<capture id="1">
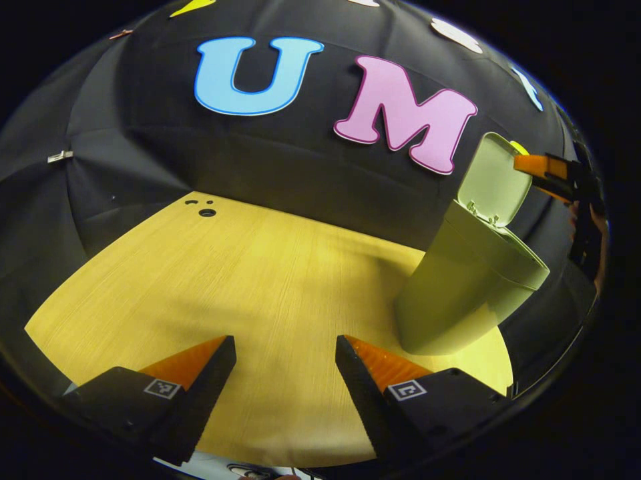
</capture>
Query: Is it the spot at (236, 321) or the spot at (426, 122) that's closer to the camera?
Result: spot at (236, 321)
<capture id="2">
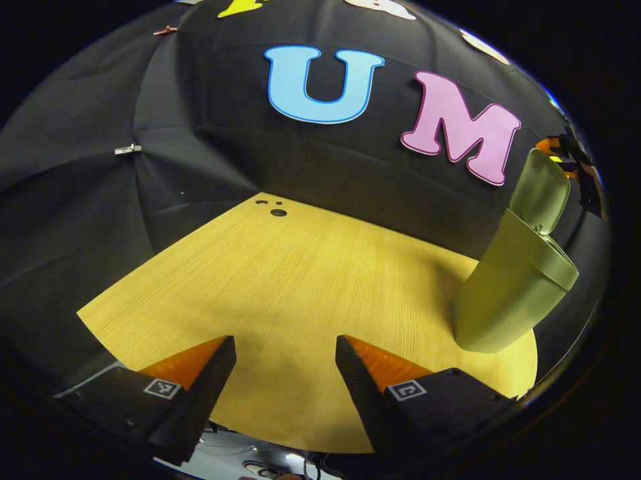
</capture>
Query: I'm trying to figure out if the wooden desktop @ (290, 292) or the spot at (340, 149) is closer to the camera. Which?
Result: wooden desktop @ (290, 292)
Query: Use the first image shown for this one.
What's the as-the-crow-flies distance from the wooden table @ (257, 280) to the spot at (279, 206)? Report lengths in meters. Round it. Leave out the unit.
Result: 0.33
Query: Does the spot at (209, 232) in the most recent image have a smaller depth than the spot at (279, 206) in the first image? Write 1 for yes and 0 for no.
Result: 1
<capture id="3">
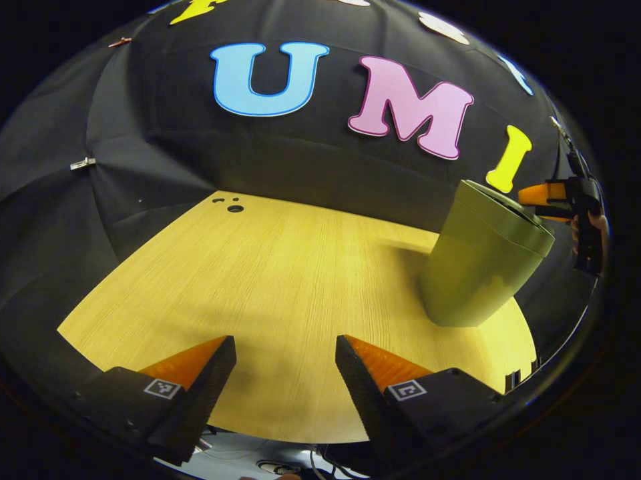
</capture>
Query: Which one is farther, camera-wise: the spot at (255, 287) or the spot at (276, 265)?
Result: spot at (276, 265)
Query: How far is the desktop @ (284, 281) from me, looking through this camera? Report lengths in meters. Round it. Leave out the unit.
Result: 0.42
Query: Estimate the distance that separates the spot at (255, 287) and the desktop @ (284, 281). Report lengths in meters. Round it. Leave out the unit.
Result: 0.06
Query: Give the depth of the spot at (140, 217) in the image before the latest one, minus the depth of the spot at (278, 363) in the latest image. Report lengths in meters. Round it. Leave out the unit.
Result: 0.27
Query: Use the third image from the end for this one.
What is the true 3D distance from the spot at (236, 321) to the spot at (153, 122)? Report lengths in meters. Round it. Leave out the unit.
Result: 0.67
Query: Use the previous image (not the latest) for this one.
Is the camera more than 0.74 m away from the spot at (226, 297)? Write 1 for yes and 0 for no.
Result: 0
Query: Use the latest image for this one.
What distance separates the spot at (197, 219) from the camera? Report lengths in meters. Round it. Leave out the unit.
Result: 0.55
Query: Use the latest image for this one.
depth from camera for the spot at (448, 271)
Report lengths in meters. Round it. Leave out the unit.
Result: 0.38
